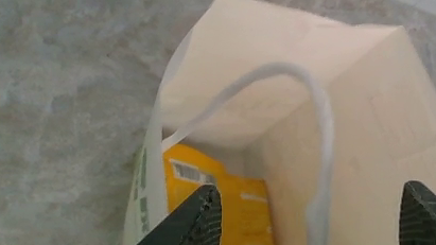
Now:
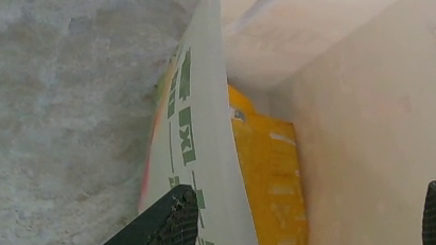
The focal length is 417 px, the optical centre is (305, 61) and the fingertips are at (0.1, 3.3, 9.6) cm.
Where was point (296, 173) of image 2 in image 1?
[268, 229]
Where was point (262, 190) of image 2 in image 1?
out of view
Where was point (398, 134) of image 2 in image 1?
[349, 193]
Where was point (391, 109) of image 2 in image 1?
[342, 170]
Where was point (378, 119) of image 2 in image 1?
[332, 179]
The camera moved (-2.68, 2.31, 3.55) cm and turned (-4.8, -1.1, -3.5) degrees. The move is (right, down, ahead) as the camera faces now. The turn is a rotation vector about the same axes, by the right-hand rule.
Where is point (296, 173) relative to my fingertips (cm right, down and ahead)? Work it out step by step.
Match in image 1: (268, 229)
Lens distortion: small
With the camera's turn undone = (268, 229) rotated by (4.8, 1.1, 3.5) degrees = (268, 187)
Disparity in x = 268 - 296 = -28 px
Pixels from centre = 268 - 305 = -37 px
Depth = (focal length * move right - pixels from centre * move ahead) / disparity = (417 * (-2.68) - (-37) * 3.55) / (-28) = (-1117.56 - (-131.35)) / (-28) = -986.21 / (-28) = 35.2 cm
Right of the camera = (x - centre x) * depth / focal length = (296 - 305) * 35.2 / 417 = -0.8 cm
Down from the camera = (y - centre y) * depth / focal length = (173 - 61) * 35.2 / 417 = 9.5 cm
From the fingertips = (right, down, depth) - fingertips = (-0.8, 9.5, 35.2) - (0.1, 3.3, 9.6) = (-0.9, 6.2, 25.6) cm
Between the fingers? no
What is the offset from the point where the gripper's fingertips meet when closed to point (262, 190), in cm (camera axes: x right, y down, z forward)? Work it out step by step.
Match in image 1: out of view, so can't triangulate
Depth ~ 31.1 cm
Right of the camera = (x - centre x) * depth / focal length = (262 - 305) * 31.1 / 417 = -3.2 cm
Down from the camera = (y - centre y) * depth / focal length = (190 - 61) * 31.1 / 417 = 9.6 cm
From the fingertips = (right, down, depth) - fingertips = (-3.2, 9.6, 31.1) - (0.1, 3.3, 9.6) = (-3.3, 6.3, 21.5) cm
Between the fingers? no
